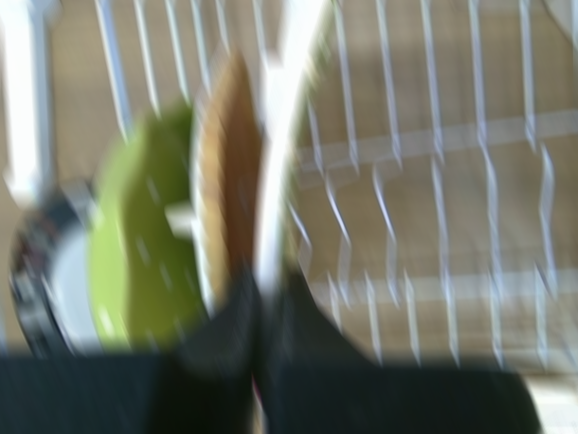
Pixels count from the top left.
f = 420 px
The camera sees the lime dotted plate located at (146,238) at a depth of 0.180 m.
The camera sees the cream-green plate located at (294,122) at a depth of 0.101 m.
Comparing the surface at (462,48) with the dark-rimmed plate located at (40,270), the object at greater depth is the dark-rimmed plate located at (40,270).
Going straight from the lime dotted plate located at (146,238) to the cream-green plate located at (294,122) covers 0.106 m.
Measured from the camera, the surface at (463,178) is 0.317 m away.
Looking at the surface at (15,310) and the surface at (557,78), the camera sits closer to the surface at (557,78).
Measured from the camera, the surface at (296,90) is 0.099 m away.
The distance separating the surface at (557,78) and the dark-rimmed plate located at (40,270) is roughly 0.473 m.
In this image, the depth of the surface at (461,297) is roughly 0.330 m.
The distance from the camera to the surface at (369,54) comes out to 0.318 m.
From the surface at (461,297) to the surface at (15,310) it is 0.421 m.
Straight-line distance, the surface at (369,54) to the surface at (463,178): 0.119 m.
